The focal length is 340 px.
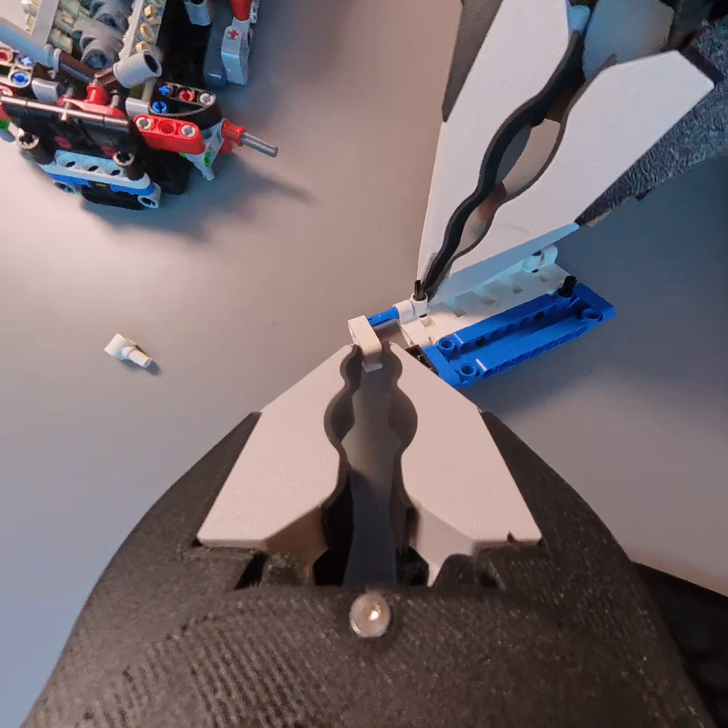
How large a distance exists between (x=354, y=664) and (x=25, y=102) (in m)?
0.191

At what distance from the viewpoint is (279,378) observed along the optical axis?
15.2 cm

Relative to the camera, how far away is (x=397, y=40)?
0.196 m

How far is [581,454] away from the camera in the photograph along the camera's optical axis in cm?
16.0

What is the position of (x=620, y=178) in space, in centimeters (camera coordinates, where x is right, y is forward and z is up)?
(7.7, 10.4, 5.5)

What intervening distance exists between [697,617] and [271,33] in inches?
13.16

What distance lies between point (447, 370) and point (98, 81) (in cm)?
17.5

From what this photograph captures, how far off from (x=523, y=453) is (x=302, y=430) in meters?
0.055

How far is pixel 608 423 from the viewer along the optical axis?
0.165m

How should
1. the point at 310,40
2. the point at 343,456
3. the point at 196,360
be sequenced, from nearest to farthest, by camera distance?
the point at 343,456, the point at 196,360, the point at 310,40

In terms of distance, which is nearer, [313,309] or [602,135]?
[602,135]

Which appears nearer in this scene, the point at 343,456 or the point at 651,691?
the point at 651,691

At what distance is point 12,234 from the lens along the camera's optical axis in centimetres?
15.1

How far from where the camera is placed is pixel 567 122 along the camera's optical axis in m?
0.106

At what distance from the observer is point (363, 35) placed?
0.637 ft

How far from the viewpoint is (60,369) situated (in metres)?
0.143

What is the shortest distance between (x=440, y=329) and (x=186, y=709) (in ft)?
0.464

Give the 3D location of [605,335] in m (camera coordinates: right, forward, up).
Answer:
(0.125, 0.175, 0.014)

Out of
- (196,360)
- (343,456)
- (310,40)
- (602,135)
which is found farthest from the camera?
(310,40)

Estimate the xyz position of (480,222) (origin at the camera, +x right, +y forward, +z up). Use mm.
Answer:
(61, 181, 72)

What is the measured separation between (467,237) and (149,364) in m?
0.160

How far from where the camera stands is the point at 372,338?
145mm

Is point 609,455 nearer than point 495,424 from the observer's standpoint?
No
